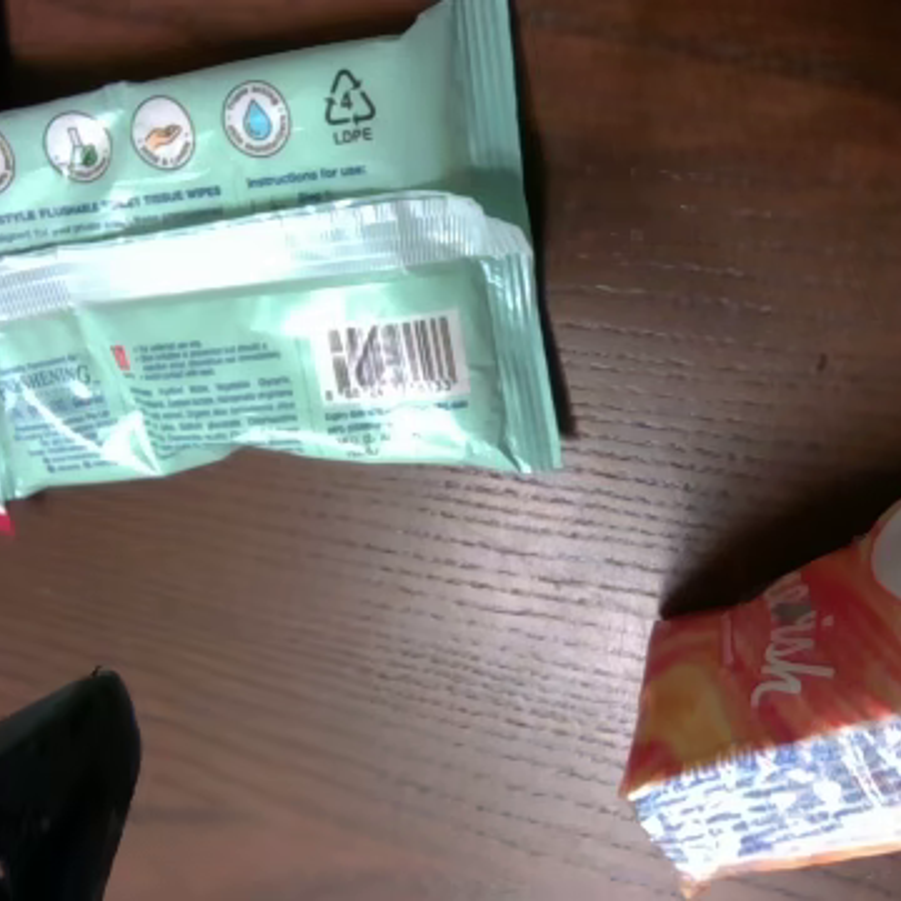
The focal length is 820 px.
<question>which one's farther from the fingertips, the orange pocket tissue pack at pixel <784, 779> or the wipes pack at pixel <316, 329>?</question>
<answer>The wipes pack</answer>
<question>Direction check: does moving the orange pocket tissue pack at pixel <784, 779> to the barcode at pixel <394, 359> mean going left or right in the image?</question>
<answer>Left</answer>
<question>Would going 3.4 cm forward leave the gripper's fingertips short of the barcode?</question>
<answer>Yes</answer>
